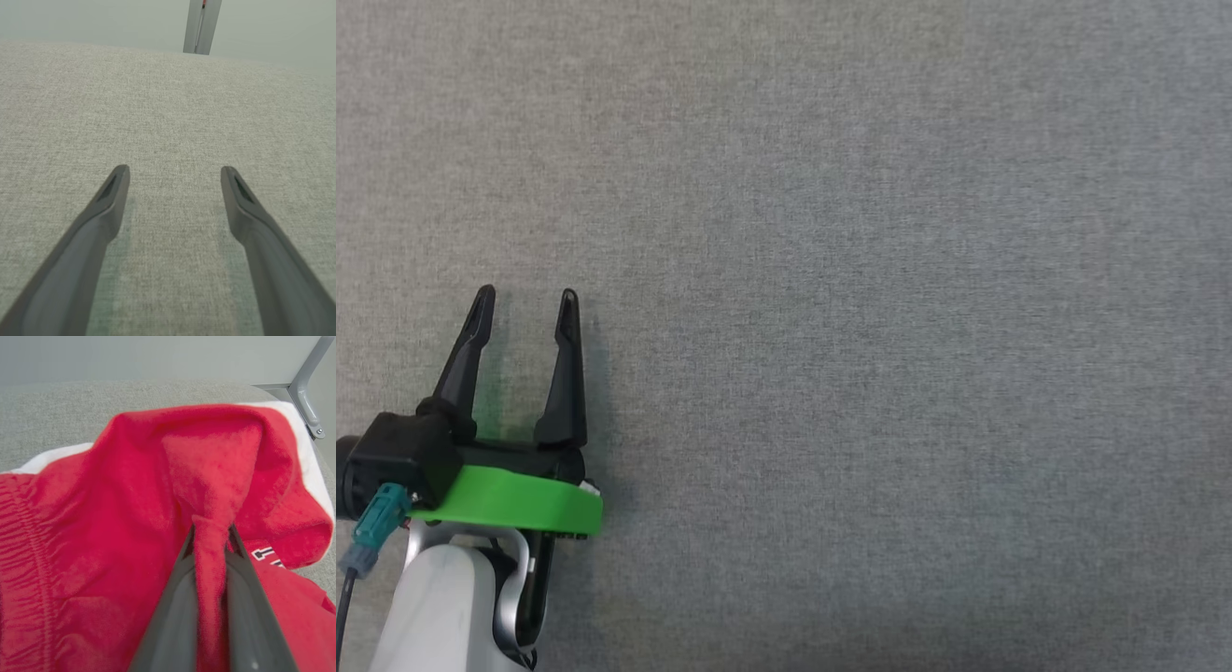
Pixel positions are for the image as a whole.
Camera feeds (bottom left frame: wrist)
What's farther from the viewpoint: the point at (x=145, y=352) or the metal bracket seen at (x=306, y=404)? The metal bracket seen at (x=306, y=404)
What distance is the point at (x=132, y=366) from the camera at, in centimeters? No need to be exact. Roughly 54 cm
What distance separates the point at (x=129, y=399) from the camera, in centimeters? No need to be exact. Roughly 21 cm
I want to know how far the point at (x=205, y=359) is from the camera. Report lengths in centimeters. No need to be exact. Roughly 55 cm
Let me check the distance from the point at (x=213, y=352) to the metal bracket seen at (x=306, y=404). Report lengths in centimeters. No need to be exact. Roughly 32 cm
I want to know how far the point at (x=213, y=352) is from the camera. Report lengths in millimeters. Roughly 541 mm
